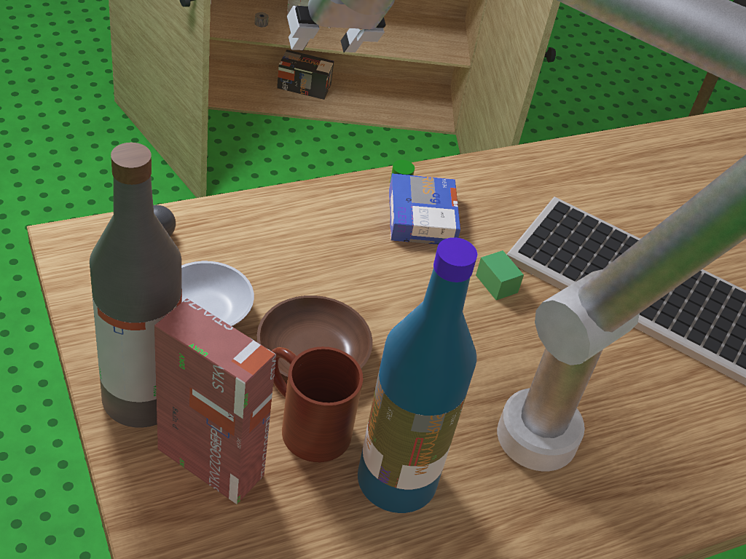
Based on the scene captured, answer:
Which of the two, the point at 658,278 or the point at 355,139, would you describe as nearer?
the point at 658,278

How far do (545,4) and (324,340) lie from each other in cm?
103.2

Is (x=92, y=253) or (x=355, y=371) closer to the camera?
(x=92, y=253)

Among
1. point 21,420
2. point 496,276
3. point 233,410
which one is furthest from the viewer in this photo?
point 21,420

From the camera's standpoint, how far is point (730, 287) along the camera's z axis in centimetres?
120.5

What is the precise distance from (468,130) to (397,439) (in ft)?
5.321

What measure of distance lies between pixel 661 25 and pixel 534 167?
637 mm

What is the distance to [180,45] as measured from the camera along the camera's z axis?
6.762 ft

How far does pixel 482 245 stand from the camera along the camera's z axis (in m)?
1.224

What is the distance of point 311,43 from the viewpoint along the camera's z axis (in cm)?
238.8

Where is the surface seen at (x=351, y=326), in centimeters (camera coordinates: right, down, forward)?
(-2.2, 4.9, 109.2)

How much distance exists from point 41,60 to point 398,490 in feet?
6.390

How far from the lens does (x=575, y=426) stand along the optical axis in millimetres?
1011

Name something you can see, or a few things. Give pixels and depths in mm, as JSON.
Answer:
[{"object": "box", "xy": [213, 399], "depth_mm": 860}, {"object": "keyboard", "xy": [673, 320], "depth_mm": 1159}]

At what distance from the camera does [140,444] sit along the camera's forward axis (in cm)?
97.4

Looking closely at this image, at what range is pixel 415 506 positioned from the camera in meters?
0.957

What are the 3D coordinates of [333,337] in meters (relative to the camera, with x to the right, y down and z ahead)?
(-0.041, 0.060, 1.091)

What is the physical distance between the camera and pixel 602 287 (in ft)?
2.782
